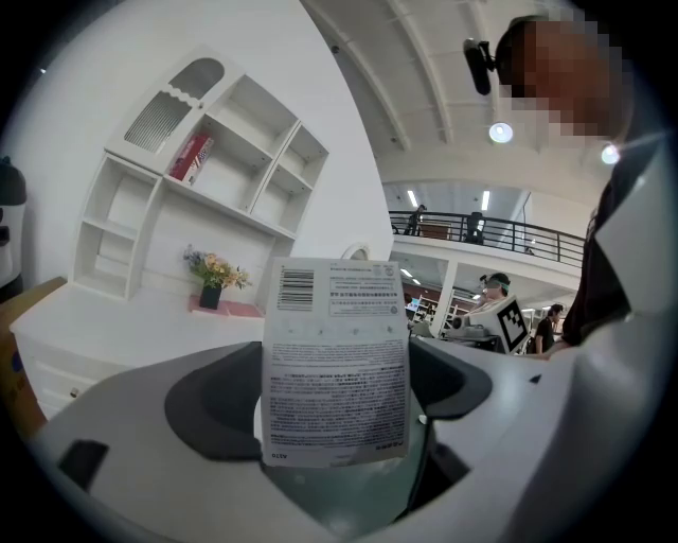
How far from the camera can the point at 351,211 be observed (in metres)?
1.61

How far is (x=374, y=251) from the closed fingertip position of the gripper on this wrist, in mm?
2095

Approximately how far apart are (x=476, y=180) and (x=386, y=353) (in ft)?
18.98

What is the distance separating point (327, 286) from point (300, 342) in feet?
0.13

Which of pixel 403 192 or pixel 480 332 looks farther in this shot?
pixel 403 192

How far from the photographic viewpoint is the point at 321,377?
0.09 meters

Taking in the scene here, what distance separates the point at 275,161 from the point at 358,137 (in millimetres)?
1311

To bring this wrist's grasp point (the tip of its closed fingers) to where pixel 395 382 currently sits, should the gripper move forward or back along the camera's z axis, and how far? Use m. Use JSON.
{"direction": "back", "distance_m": 0.023}

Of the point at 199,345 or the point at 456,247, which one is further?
the point at 456,247

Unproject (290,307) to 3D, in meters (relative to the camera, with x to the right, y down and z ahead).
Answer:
(-0.030, 0.025, 0.097)

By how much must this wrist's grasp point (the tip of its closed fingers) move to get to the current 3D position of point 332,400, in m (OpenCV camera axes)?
(-0.012, 0.028, -0.028)

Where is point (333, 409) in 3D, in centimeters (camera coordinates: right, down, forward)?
(-0.3, 8.8, 7.9)

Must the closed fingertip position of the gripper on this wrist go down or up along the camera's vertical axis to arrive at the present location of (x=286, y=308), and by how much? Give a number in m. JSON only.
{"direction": "up", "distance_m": 0.028}

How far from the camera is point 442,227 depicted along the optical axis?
12.920 feet

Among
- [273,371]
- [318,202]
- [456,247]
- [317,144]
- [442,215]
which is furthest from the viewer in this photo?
[442,215]

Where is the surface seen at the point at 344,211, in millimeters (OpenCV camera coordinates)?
(67, -558, 1532)

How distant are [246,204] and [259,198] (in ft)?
0.29

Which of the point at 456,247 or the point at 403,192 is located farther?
the point at 403,192

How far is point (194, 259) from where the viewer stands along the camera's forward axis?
64.1cm

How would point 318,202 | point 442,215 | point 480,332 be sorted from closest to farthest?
point 480,332
point 318,202
point 442,215

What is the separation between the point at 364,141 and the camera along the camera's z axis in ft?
5.15

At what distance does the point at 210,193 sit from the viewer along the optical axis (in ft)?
2.23

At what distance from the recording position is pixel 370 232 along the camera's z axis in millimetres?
1963

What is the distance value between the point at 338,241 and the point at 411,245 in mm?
3357

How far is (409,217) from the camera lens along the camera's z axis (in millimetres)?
4554

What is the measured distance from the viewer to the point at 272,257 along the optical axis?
39.60 inches

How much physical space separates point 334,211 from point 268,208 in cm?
63.8
